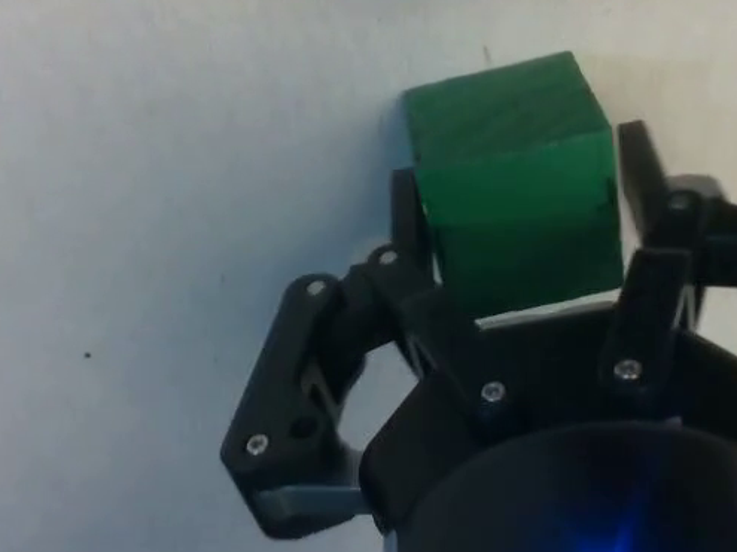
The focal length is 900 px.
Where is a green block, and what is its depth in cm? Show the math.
Location: (509, 116)
Edges: (423, 210), (615, 164)
Size in the image = √((615 − 423)² + (210 − 164)²) = 197 px
Actual size ≈ 4.8 cm
Distance = focal length × actual size ÷ size in the image = 900 × 4.8 ÷ 197 = 21.9 cm
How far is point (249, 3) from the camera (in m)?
0.245
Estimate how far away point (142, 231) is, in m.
0.286
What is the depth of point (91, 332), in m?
0.310
